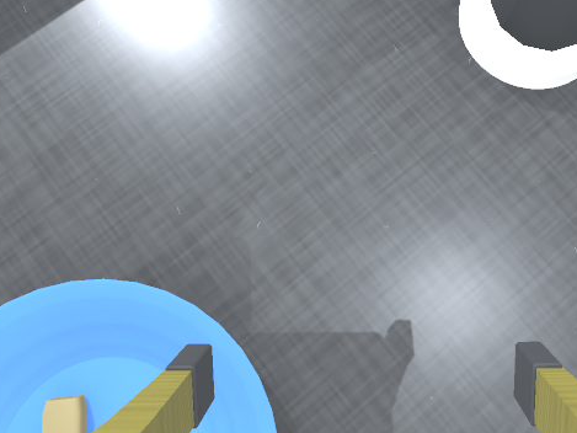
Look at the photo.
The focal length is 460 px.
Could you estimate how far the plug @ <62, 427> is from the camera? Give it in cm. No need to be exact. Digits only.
24
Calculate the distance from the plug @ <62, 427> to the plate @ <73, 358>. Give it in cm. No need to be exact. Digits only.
3
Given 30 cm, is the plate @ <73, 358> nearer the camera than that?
yes
